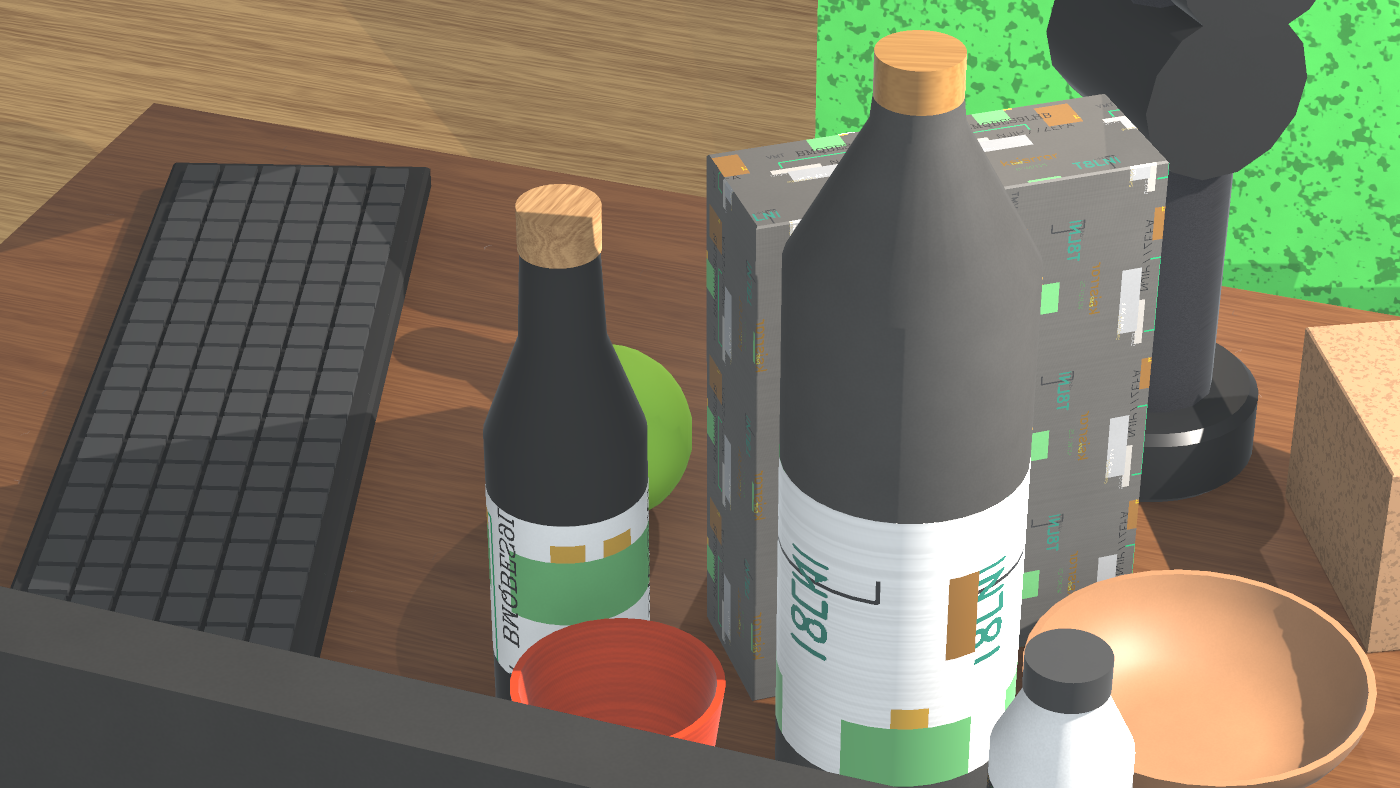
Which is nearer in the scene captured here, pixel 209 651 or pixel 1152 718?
pixel 209 651

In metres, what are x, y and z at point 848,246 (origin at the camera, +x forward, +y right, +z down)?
(1.013, 0.049, -0.048)

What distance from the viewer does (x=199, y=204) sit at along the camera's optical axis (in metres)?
1.519

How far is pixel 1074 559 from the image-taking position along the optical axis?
1.230 metres

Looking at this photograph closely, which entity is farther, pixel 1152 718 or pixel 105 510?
pixel 105 510

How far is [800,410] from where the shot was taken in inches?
41.34

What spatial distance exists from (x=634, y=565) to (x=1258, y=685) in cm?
25.8

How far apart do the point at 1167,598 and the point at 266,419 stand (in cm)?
40.2

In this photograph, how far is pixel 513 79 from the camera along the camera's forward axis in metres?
3.499

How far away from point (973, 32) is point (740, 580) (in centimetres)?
127.3

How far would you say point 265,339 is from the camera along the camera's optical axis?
1.413 m

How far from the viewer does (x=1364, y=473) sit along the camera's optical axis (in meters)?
1.228

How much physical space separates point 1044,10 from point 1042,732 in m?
1.411

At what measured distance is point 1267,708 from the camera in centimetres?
120.6

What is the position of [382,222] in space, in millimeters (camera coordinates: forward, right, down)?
(1504, -154, -83)

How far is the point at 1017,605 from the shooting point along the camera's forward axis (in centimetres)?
110.4

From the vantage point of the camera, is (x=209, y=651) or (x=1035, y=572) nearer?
(x=209, y=651)
